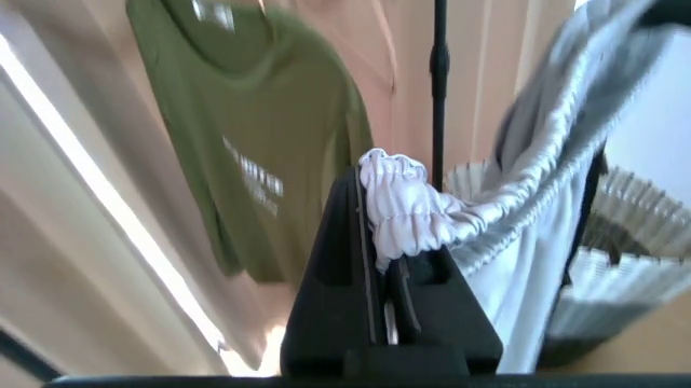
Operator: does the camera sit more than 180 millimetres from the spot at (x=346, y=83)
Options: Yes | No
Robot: Yes
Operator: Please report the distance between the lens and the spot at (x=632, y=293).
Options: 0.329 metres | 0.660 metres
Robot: 0.660 metres
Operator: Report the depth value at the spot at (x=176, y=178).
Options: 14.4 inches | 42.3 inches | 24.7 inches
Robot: 24.7 inches
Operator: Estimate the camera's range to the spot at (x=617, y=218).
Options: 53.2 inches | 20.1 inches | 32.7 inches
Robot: 32.7 inches
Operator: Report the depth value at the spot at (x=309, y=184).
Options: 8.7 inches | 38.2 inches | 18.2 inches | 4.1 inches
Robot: 18.2 inches
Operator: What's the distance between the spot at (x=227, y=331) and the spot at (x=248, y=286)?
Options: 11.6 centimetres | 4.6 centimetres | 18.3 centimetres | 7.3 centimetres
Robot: 11.6 centimetres
